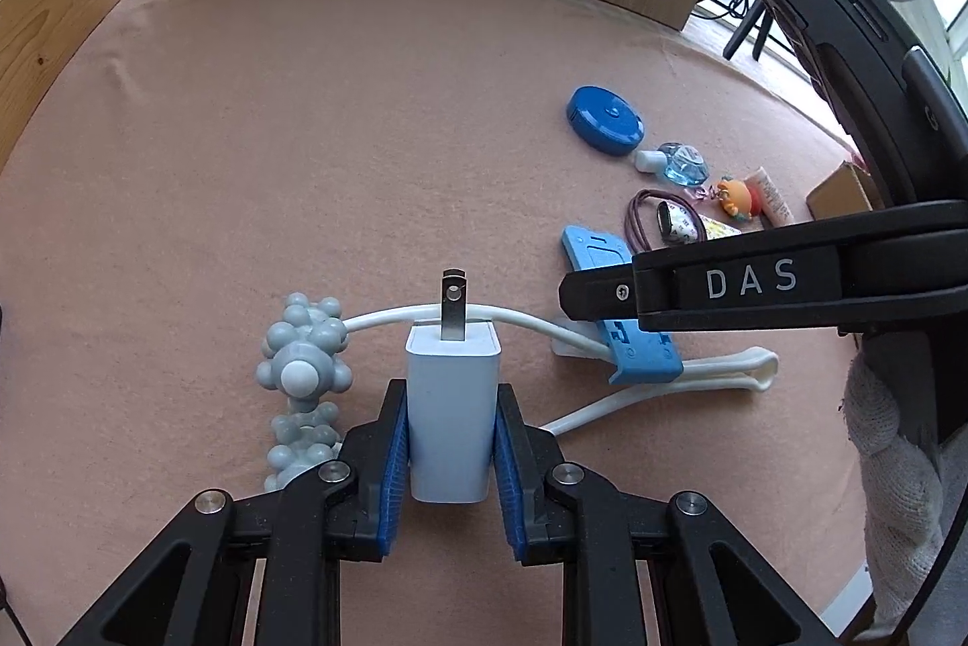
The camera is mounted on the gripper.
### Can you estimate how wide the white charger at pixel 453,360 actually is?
roughly 0.9 in

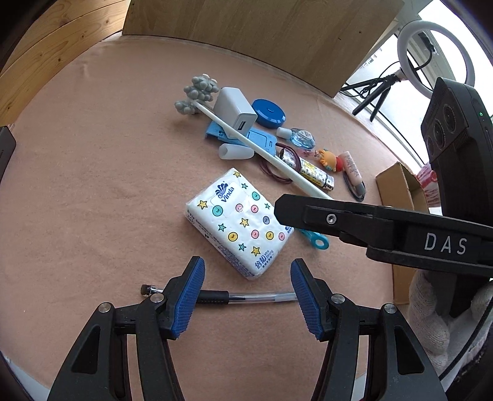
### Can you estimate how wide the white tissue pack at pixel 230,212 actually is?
roughly 2.8 in

